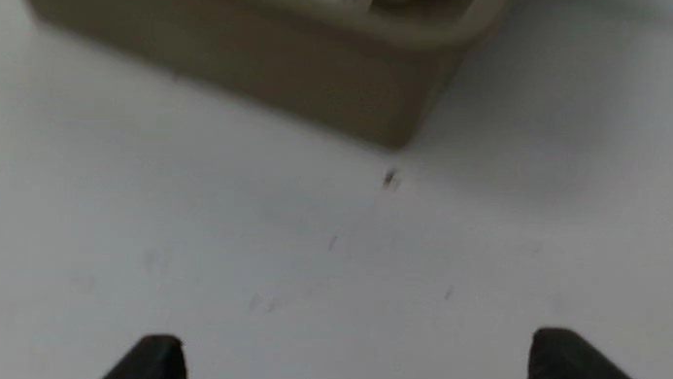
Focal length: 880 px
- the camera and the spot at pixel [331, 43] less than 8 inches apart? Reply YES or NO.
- NO.
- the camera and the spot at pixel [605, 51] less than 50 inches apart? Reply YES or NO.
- YES.
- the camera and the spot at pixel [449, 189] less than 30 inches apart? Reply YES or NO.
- YES.
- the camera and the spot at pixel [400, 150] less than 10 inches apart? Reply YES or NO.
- NO.
